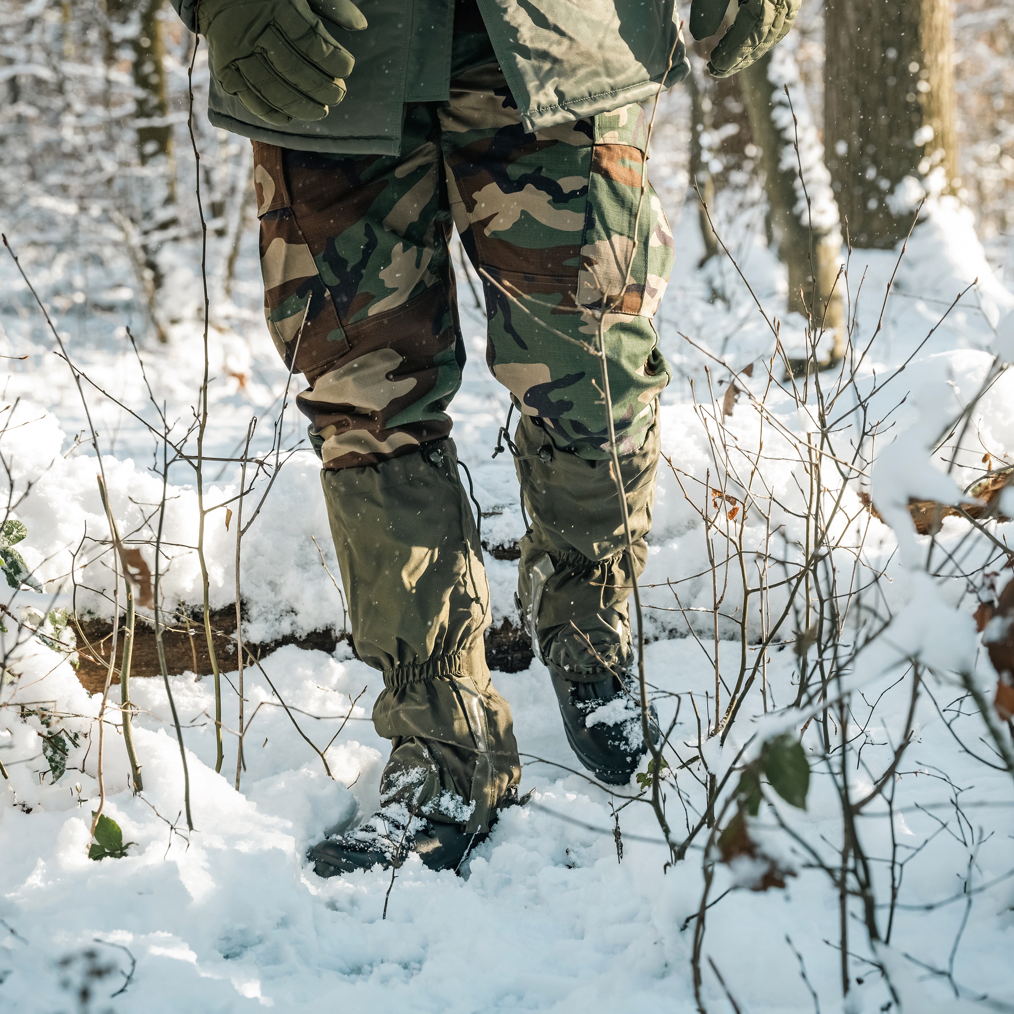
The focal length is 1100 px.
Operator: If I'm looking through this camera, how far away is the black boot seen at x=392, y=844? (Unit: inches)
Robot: It's 48.5 inches away.
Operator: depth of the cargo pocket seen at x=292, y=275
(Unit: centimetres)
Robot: 130.1 centimetres, roughly.
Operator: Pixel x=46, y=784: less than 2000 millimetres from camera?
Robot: yes
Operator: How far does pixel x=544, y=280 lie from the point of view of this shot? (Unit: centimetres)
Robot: I'd estimate 128.7 centimetres.
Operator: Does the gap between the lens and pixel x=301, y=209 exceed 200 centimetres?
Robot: no
